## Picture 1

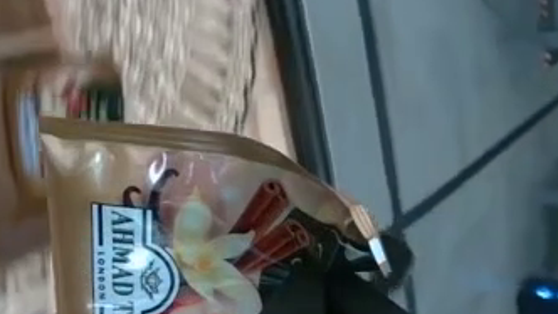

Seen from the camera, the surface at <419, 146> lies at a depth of 85.6 in.
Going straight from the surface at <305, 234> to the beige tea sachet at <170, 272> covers 1.1 in.
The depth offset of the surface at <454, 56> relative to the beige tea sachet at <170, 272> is 89.0 in.
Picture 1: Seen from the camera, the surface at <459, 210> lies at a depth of 96.5 in.
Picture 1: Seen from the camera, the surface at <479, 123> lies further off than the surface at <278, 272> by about 97.3 in.
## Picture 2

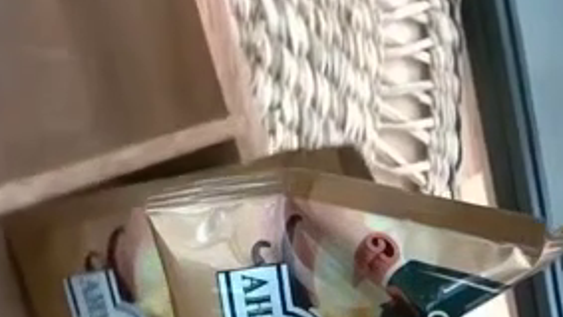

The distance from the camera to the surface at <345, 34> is 9.6 in.
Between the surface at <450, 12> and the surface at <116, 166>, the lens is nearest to the surface at <116, 166>.
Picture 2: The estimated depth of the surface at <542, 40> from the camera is 82.1 in.
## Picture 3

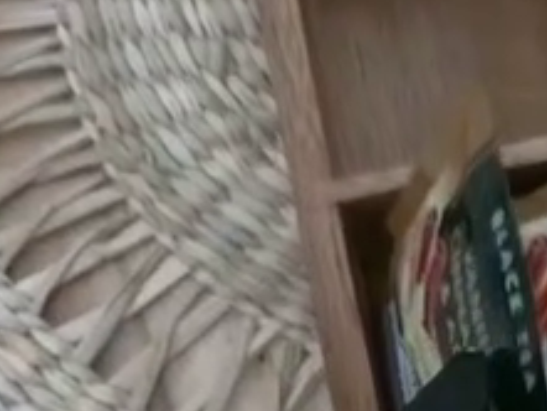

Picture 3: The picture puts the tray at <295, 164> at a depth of 6.2 in.
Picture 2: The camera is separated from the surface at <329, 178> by 4.3 in.
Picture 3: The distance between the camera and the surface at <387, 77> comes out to 7.9 in.
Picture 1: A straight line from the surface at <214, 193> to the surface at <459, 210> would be 98.4 in long.
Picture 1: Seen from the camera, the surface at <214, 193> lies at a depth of 4.1 in.
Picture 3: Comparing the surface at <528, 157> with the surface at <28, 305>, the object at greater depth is the surface at <28, 305>.
